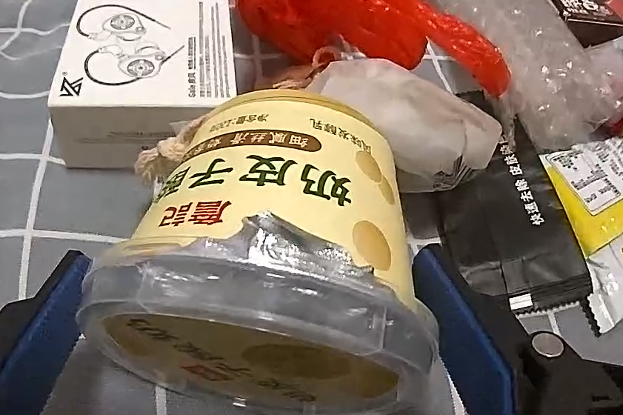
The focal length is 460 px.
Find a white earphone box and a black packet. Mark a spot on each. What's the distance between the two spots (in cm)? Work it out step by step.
White earphone box: pixel (146, 65), depth ≈ 16.8 cm
Black packet: pixel (508, 236), depth ≈ 15.9 cm
Offset across the image ≈ 15.7 cm
Depth offset = 16.8 - 15.9 = 0.9 cm
Straight-line distance = sqrt(offset across the image^2 + depth offset^2) = sqrt(15.7^2 + 0.9^2) = 15.7 cm
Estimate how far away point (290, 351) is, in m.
0.086
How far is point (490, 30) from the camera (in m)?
0.197
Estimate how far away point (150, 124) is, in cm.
16.3
